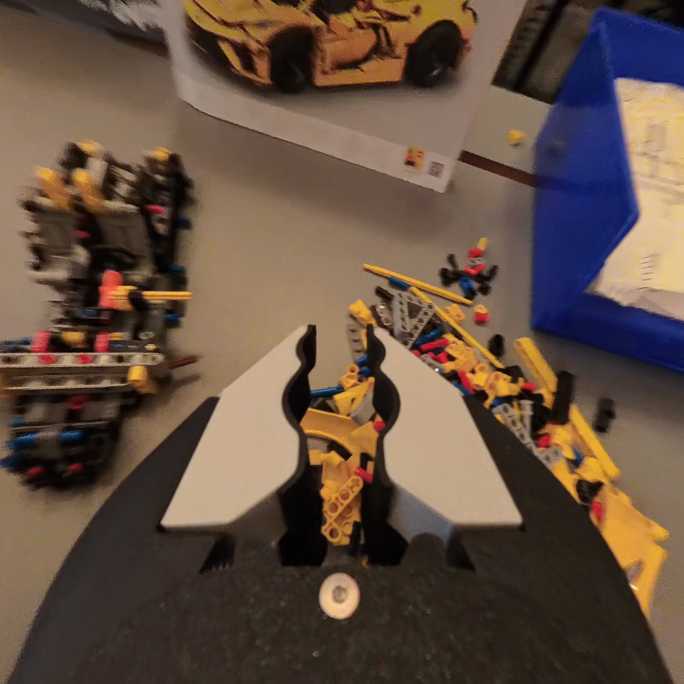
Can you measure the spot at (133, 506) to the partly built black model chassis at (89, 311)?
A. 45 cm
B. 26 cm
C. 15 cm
C. 15 cm
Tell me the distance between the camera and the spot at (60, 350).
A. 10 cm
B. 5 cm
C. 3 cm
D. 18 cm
D. 18 cm
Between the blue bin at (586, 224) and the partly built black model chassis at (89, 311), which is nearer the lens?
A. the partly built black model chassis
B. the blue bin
A. the partly built black model chassis
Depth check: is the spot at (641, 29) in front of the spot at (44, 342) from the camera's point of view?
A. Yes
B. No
B. No
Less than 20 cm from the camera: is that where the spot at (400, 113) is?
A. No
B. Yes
A. No
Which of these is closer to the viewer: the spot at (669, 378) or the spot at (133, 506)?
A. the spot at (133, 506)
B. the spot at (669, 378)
A. the spot at (133, 506)
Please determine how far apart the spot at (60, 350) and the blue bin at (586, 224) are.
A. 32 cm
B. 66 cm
A. 32 cm
